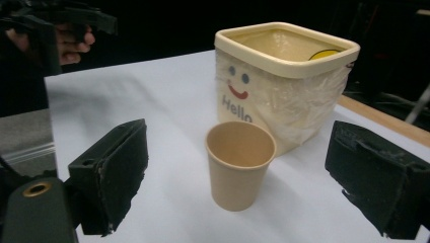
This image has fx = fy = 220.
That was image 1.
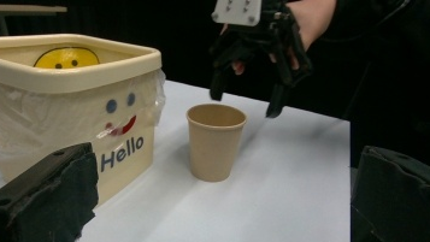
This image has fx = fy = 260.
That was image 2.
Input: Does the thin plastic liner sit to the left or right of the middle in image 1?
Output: Right
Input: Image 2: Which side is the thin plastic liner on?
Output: Left
